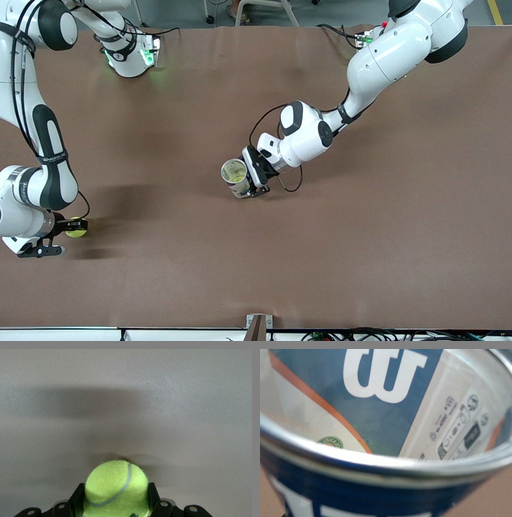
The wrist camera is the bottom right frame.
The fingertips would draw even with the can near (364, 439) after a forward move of 3.5 cm.
